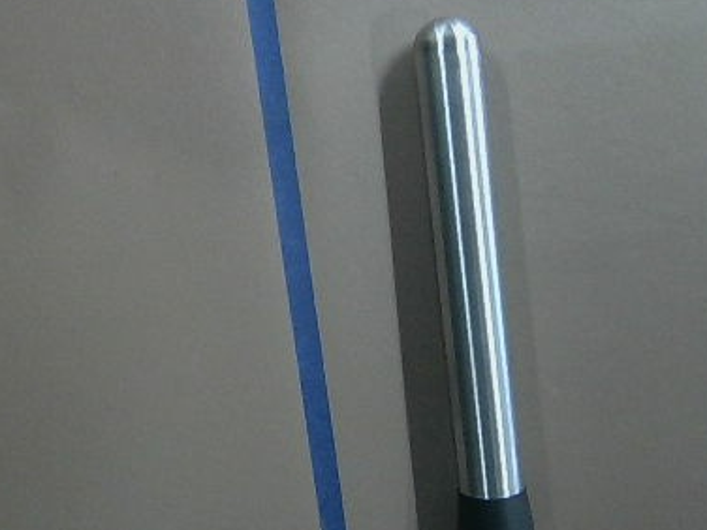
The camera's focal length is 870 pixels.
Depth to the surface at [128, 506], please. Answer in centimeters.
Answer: 33 cm
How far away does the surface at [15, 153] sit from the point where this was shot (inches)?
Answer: 12 in
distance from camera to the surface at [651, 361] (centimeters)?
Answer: 35 cm
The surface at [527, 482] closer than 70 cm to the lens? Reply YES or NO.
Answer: YES
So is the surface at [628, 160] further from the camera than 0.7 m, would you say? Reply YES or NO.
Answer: NO
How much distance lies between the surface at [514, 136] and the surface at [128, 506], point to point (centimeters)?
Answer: 20 cm
